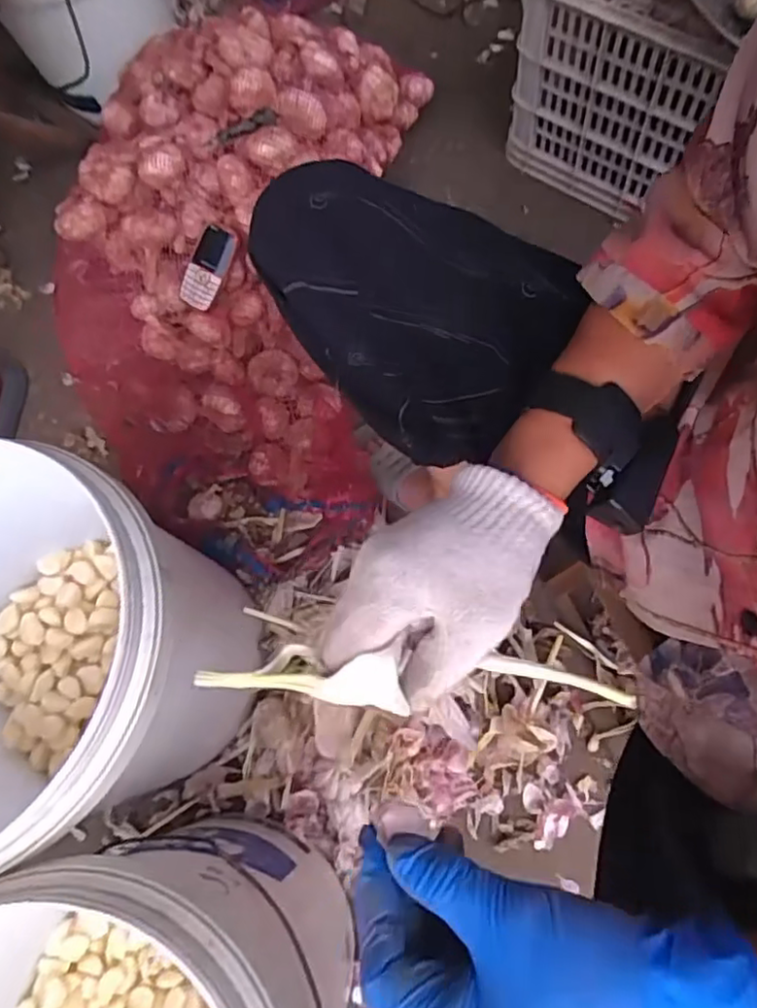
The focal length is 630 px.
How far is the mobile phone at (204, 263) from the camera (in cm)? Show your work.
Opposite edges: (226, 230), (190, 307)
Actual size parallel to the image plane ≈ 10.9 cm
Apparent size = √((226 − 190)² + (307 − 230)²) = 85 px
Depth = focal length × actual size ÷ apparent size = 630 × 10.9 ÷ 85 = 80.8 cm
